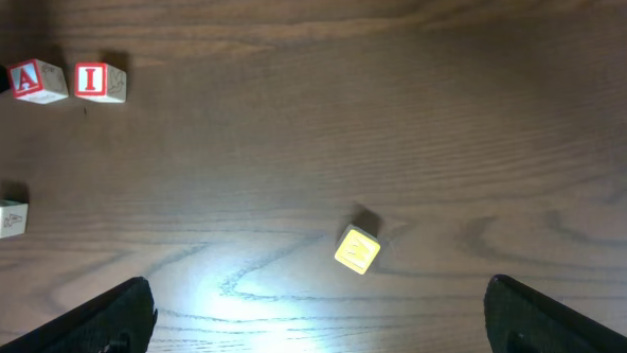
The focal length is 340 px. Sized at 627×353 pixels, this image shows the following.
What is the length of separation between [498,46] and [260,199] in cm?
26.4

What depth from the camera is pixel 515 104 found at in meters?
0.31

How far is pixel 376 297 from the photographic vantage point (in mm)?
326

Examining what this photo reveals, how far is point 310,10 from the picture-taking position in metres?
0.32

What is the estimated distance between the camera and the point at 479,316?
32.1 cm

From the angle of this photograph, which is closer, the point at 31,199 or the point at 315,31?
the point at 315,31

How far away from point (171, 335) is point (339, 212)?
20.7cm

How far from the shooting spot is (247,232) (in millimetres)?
332

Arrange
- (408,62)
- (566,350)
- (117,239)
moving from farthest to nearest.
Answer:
(117,239) → (408,62) → (566,350)

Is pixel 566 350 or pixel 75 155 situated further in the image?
pixel 75 155

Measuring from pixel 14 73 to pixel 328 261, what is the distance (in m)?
0.34

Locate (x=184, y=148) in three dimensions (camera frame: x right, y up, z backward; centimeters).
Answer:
(-12.5, 2.7, -33.4)

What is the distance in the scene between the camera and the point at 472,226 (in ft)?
1.05

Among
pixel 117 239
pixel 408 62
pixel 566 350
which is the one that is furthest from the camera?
pixel 117 239

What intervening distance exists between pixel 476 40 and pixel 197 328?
0.38 meters

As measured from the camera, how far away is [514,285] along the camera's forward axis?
85 mm

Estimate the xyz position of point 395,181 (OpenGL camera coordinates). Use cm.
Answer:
(7.7, -0.5, -32.3)

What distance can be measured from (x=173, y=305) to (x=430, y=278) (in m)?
0.25

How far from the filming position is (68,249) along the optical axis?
34.4 cm

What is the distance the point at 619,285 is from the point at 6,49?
0.63m

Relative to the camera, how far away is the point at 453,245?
32.1cm

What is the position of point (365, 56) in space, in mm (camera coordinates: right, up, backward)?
(49, 112, -322)

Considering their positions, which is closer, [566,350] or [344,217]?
[566,350]
